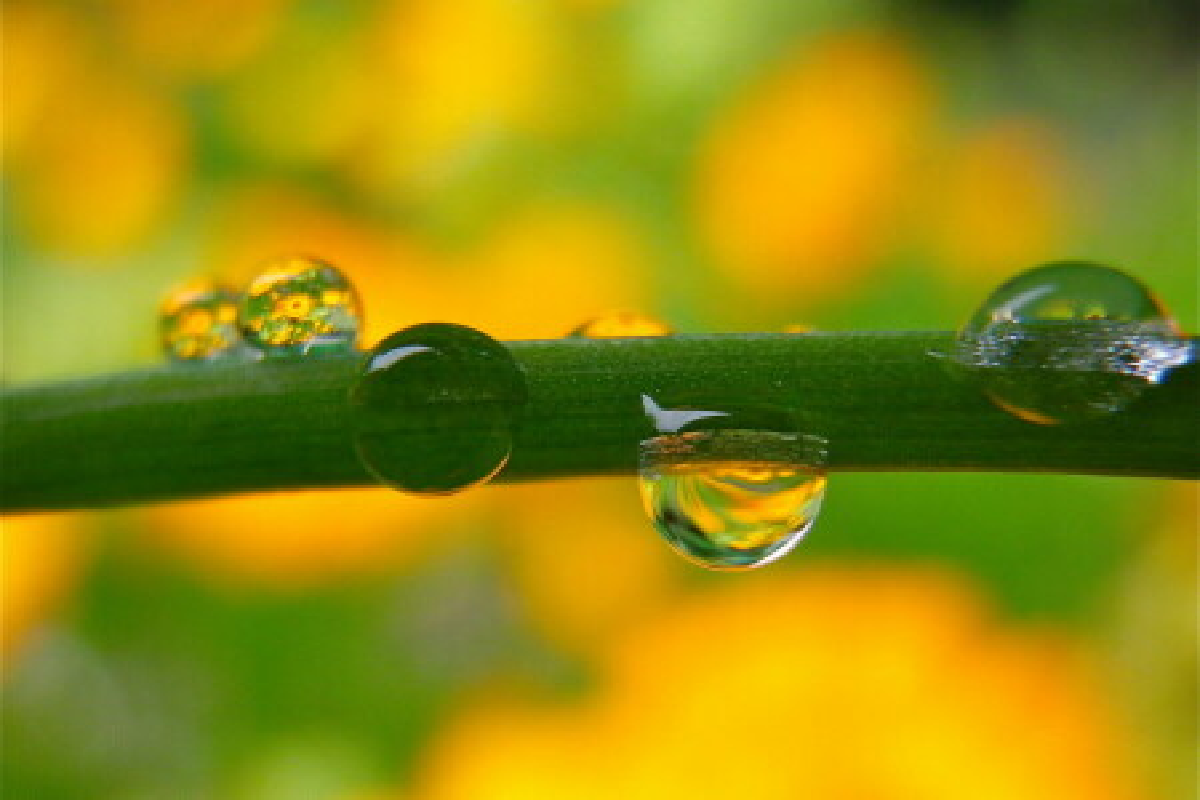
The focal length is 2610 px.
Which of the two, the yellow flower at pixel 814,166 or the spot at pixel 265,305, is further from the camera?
The yellow flower at pixel 814,166.

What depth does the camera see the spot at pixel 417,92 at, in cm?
The spot at pixel 417,92 sits about 22 centimeters away.

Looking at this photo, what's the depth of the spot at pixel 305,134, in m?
Maybe 0.21 meters.

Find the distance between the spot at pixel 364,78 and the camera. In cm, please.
Estimated at 22 centimeters.

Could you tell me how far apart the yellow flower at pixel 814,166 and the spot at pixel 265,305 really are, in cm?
roughly 10 centimeters

